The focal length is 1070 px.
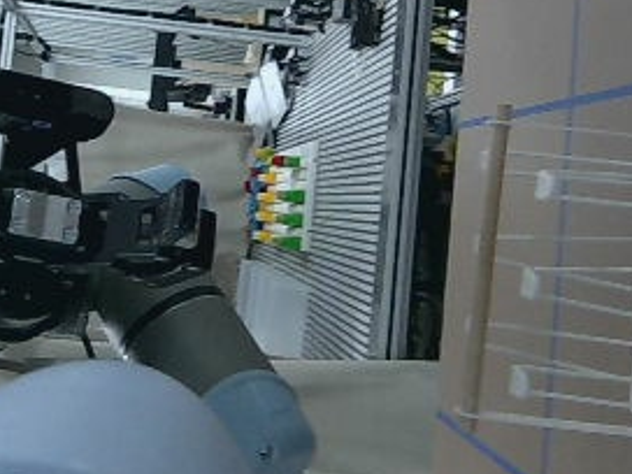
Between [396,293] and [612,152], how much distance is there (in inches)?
47.46

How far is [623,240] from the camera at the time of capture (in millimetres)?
965

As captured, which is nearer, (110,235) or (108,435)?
(108,435)

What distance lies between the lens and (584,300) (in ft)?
3.503

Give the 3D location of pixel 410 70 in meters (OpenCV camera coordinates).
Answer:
(0.189, -0.335, 2.166)

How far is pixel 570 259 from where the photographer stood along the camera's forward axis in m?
1.117

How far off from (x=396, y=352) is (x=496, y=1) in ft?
3.221

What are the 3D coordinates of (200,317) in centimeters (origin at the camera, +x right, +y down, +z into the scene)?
(-7.0, 4.8, 65.2)

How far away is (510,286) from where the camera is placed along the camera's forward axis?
1.284 m

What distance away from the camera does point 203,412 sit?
17.7 centimetres

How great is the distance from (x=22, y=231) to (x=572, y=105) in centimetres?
76.3

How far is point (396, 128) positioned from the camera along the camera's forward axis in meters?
2.177

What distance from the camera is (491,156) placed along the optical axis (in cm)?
83.8

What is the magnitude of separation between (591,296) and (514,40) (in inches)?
16.17

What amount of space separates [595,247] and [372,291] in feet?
3.905

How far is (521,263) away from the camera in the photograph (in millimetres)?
1252

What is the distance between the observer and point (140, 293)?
658mm

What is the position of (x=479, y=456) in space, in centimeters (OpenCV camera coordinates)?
(19.1, 25.8, 134.2)

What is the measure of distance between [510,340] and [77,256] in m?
0.807
